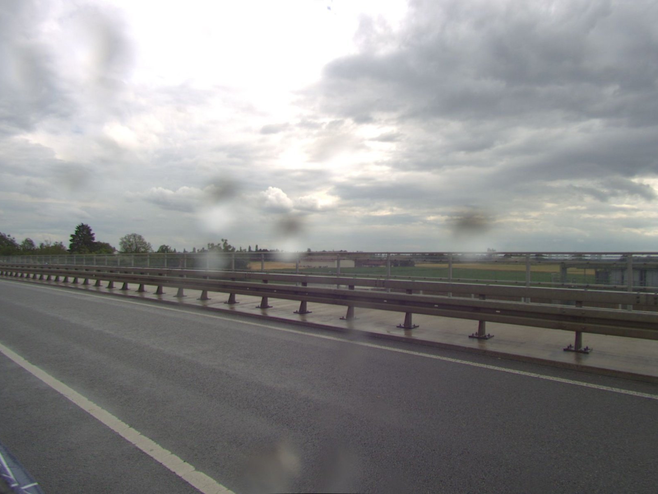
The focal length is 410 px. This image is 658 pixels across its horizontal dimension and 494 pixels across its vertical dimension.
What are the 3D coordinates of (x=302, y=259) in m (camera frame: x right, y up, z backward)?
(-0.90, -0.40, -13.69)

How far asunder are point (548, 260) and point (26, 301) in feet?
47.6

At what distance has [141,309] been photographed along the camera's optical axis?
10.3 m

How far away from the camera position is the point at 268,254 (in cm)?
1474

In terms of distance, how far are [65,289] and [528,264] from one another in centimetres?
1721

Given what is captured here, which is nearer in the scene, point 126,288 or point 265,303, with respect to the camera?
point 265,303

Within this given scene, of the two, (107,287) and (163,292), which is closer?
(163,292)

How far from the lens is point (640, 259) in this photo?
25.9 feet

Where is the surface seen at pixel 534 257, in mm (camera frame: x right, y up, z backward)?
(4438, -225, -8943)

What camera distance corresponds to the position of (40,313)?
32.7 ft

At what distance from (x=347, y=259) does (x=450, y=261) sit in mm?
3222

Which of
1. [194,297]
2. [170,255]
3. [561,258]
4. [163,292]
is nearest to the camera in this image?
[561,258]

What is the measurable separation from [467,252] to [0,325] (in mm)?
10450

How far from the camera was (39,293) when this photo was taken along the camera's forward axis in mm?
15470

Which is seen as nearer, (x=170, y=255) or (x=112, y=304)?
(x=112, y=304)

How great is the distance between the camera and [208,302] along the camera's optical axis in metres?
11.2

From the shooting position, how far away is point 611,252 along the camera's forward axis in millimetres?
8134

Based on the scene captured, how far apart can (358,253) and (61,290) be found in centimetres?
1360

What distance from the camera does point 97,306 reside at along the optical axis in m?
11.4

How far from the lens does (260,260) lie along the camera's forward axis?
49.0 ft

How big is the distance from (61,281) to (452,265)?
2038 cm

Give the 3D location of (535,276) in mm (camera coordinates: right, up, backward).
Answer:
(4511, -634, -9053)

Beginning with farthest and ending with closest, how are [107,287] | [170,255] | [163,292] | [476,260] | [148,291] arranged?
1. [170,255]
2. [107,287]
3. [148,291]
4. [163,292]
5. [476,260]
